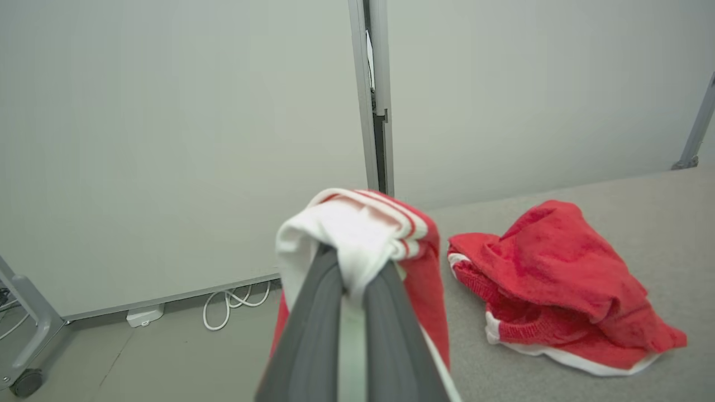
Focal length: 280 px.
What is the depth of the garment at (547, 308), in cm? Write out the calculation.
True span ≈ 12.3 cm
Opposite edges: (505, 344), (615, 252)
Span in pixels = sqrt((615 - 505)^2 + (344 - 252)^2) = 143 px
Depth = focal length * true span / span in pixels = 280 * 12.3 / 143 = 24.1 cm
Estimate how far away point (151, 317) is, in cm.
81.6
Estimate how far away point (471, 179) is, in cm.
79.7
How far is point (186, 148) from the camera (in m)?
0.623
